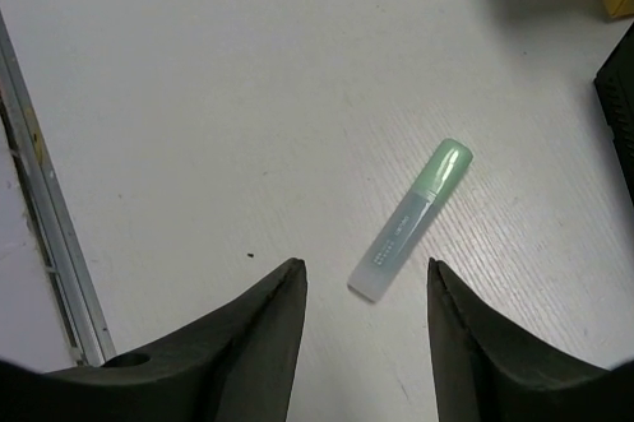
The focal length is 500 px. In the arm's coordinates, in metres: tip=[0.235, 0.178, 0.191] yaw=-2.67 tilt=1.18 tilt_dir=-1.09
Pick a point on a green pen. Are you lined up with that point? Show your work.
Green pen: at (410, 219)
Spot straight below the gripper: (379, 322)
Offset right in the image ≈ 0.019 m
Offset up in the image ≈ 0.063 m
Image right, in the arm's axes = (cos(yaw), sin(yaw)) = (cos(-2.67), sin(-2.67)) = (-0.891, -0.454)
Image up, in the arm's axes = (-sin(yaw), cos(yaw)) = (0.454, -0.891)
Move = offset right × image right + offset up × image up = 0.019 × (-0.891, -0.454) + 0.063 × (0.454, -0.891) = (0.012, -0.065) m
New position = tip + move = (0.235, 0.178) + (0.012, -0.065) = (0.247, 0.113) m
Length of the move = √(0.012² + (-0.065)²) = 0.066 m
Lined up (within 0.02 m)? 0.066 ≥ 0.02, so no
